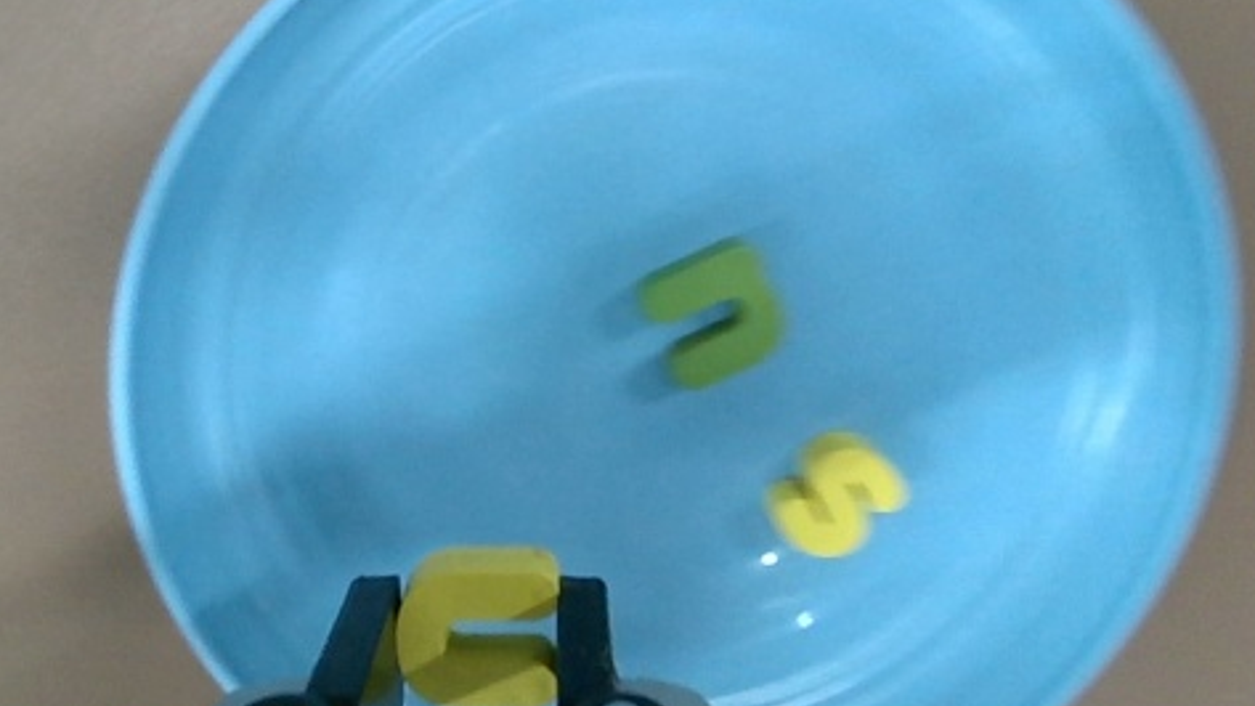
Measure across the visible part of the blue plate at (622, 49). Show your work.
True size ≈ 19.0 cm
Edge pixels: (145, 203), (1235, 356)
Size in the image = sqrt((1235 - 145)^2 + (356 - 203)^2) = 1101 px
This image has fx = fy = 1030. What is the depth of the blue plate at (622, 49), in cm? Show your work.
Distance from the camera = focal length * true size / size in the image = 1030 * 19.0 / 1101 = 17.8 cm
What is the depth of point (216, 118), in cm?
16.7
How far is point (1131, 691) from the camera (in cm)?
23.0
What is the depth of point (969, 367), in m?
0.201
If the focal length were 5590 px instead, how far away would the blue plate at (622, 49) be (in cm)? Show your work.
Distance from the camera = focal length * true size / size in the image = 5590 * 19.0 / 1101 = 96.5 cm
